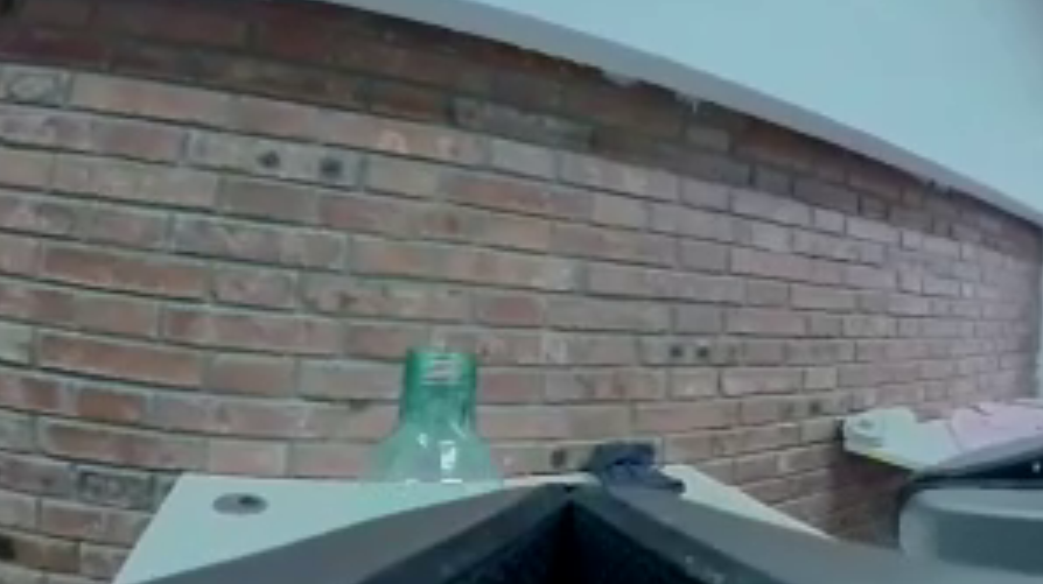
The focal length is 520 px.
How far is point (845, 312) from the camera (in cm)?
107.1
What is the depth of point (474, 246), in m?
0.751
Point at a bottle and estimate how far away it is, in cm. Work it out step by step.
Position in the image: (432, 442)
Opposite edges: (435, 351), (435, 480)
Size in pixels = 480 - 351 = 129 px
Physical size ~ 10.4 cm
Distance from the camera = focal length * physical size / size in pixels = 520 * 10.4 / 129 = 41.9 cm
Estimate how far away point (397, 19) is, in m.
0.721
